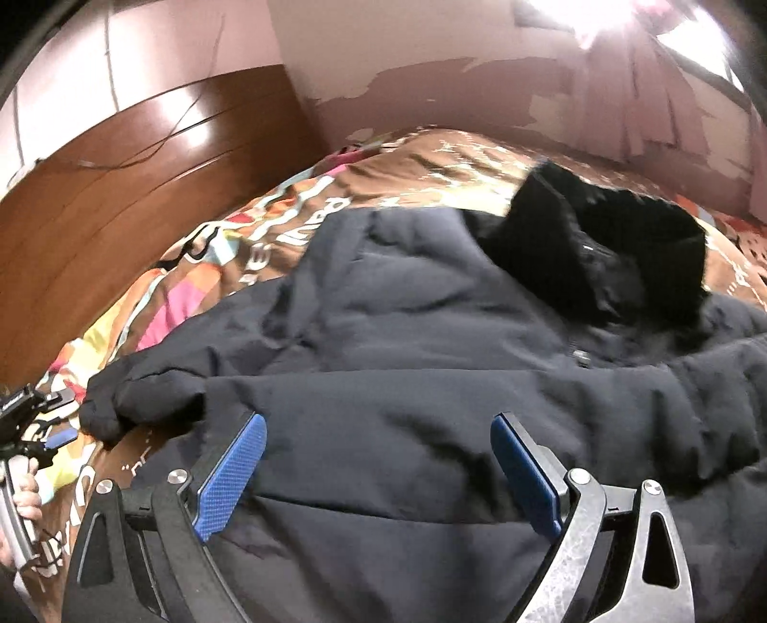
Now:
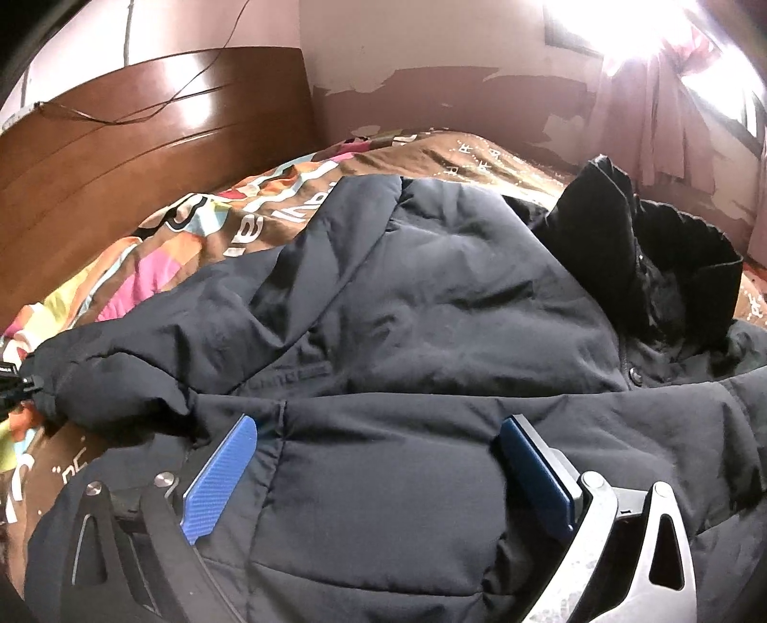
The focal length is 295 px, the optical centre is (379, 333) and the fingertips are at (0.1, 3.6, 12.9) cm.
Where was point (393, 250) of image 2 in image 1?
[358, 275]
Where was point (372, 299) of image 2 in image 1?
[343, 315]
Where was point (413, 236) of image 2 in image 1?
[375, 261]
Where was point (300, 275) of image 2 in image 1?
[293, 301]
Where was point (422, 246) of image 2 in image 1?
[381, 269]
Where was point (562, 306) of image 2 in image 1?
[493, 305]
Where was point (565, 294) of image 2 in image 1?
[498, 295]
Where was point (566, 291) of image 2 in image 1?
[499, 292]
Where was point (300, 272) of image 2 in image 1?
[293, 299]
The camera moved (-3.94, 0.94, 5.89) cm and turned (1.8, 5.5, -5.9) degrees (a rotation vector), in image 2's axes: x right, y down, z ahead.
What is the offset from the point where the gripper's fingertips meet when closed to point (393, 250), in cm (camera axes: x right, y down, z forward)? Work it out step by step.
In image 1: (358, 275)
Lens distortion: small
Corrected for the turn = (358, 275) rotated by (-1.8, -5.5, 5.9) degrees = (335, 281)
Shift in x = 335 - 393 = -58 px
Pixels from centre = 335 - 379 = -44 px
Depth = (focal length × move right - pixels from centre × move ahead) / shift = (295 × (-3.94) - (-44) × 5.89) / (-58) = (-1162.3 - (-259.16)) / (-58) = -903.14 / (-58) = 15.6 cm
Right of the camera ≈ 0.8 cm
Down from the camera ≈ -4.5 cm
Offset = (right, down, depth) - fingertips = (0.8, -4.5, 15.6) - (0.1, 3.6, 12.9) = (0.7, -8.1, 2.7) cm
Is that point where the fingertips would close? no
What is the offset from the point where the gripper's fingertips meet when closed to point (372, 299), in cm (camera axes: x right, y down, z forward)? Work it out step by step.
In image 1: (343, 315)
Lens distortion: small
Corrected for the turn = (343, 315) rotated by (-1.8, -5.5, 5.9) degrees = (316, 319)
Shift in x = 316 - 372 = -56 px
Pixels from centre = 316 - 379 = -63 px
Depth = (focal length × move right - pixels from centre × move ahead) / shift = (295 × (-3.94) - (-63) × 5.89) / (-56) = (-1162.3 - (-371.07)) / (-56) = -791.23 / (-56) = 14.1 cm
Right of the camera = (x - centre x) × depth / focal length = (372 - 379) × 14.1 / 295 = -0.3 cm
Down from the camera = (y - centre y) × depth / focal length = (299 - 333) × 14.1 / 295 = -1.6 cm
Offset = (right, down, depth) - fingertips = (-0.3, -1.6, 14.1) - (0.1, 3.6, 12.9) = (-0.4, -5.2, 1.2) cm
Is that point where the fingertips would close? no
